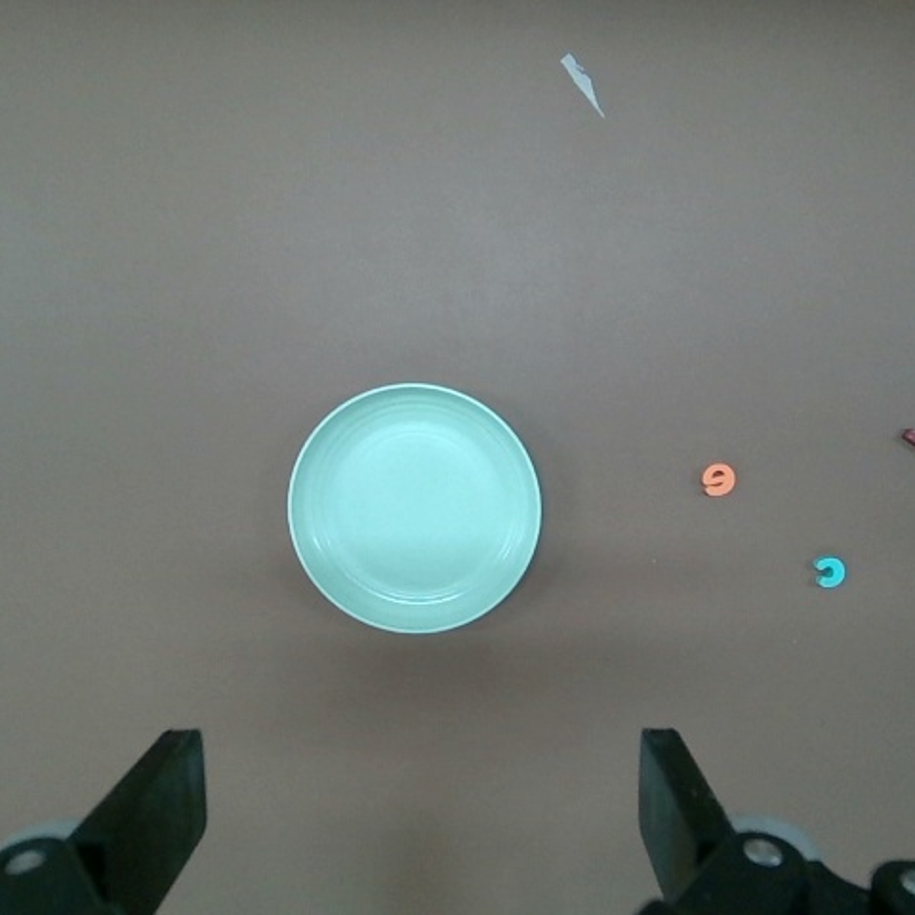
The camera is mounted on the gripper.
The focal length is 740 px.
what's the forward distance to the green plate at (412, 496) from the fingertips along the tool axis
0.430 m
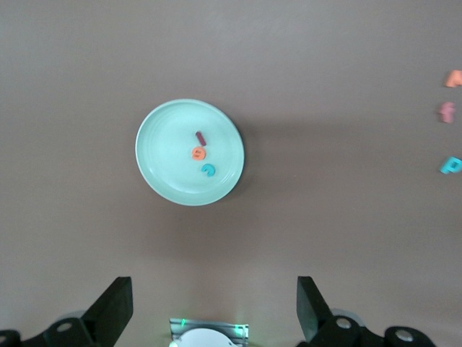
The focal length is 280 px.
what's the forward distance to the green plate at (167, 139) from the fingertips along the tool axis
0.359 m
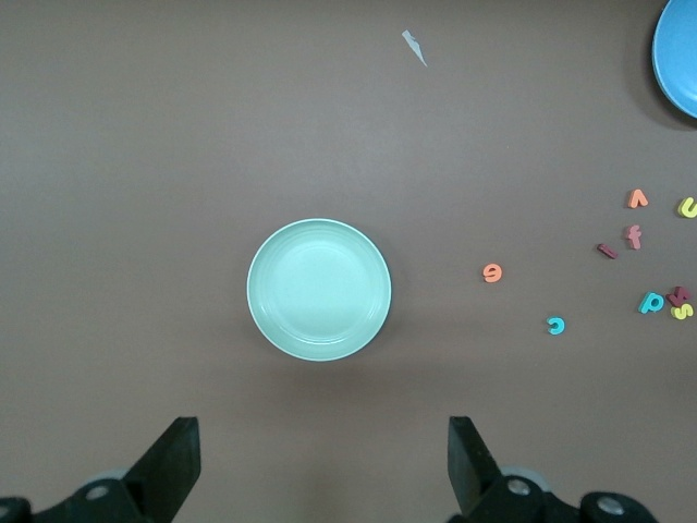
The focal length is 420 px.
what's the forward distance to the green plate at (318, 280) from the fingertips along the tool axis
0.431 m
